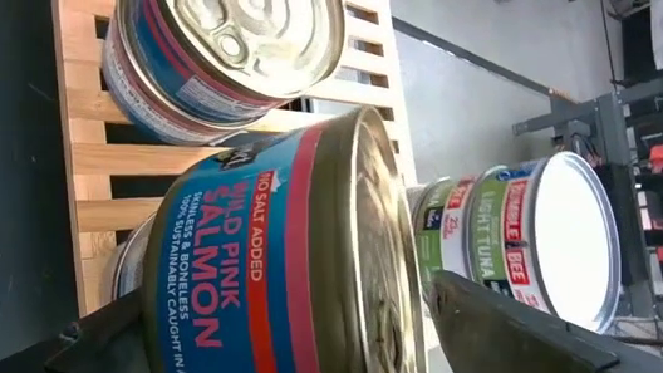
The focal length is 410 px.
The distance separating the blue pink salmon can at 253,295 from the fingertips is 1.6 in.
